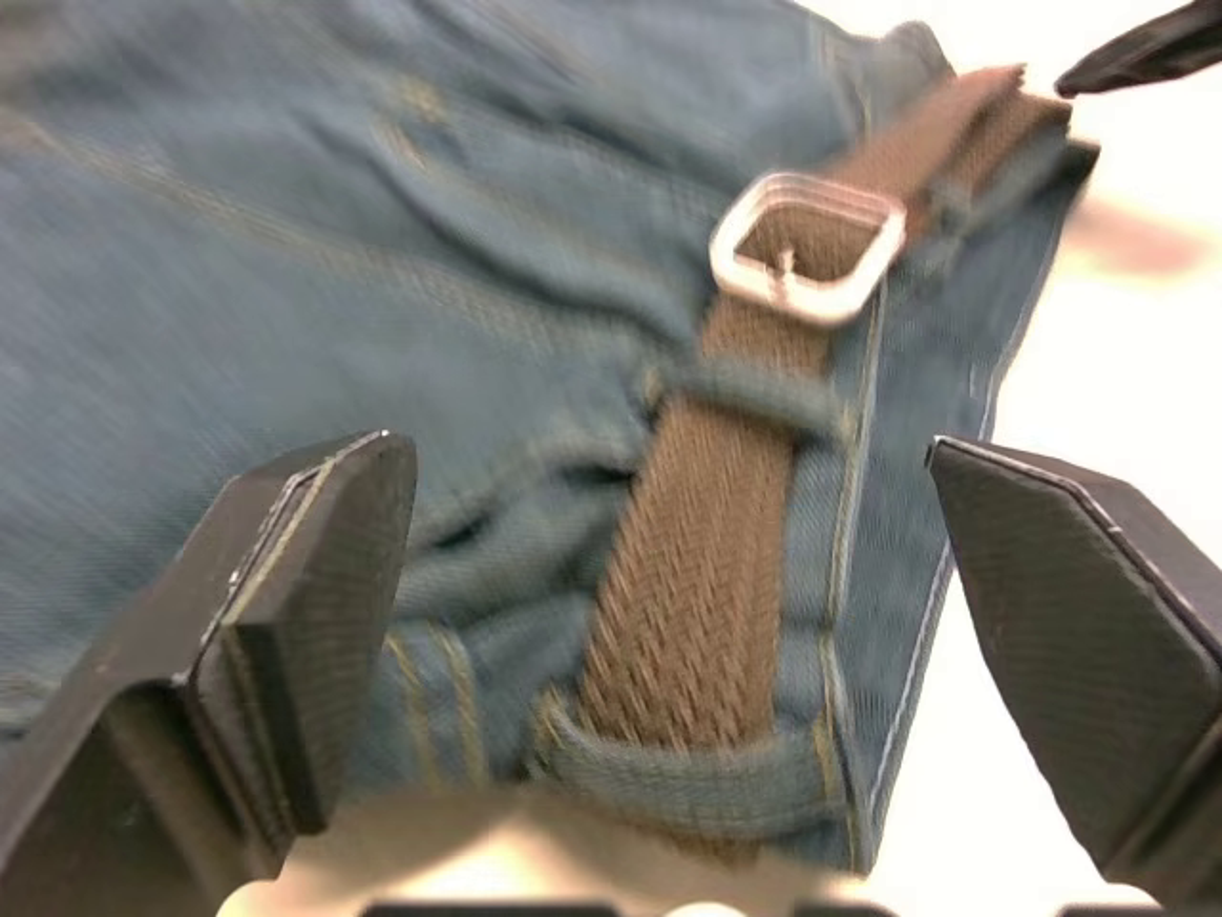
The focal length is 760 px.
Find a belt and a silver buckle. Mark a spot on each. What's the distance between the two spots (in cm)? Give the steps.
Belt: at (680, 654), depth ≈ 13.9 cm
Silver buckle: at (829, 304), depth ≈ 19.8 cm
Gap in the image plane ≈ 8.8 cm
Depth gap = 19.8 − 13.9 = 5.9 cm
Straight-line distance = √(gap in the image plane² + depth gap²) = √(8.8² + 5.9²) = 10.6 cm
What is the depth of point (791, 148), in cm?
27.8
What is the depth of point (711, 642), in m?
0.14
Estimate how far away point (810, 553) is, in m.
0.16
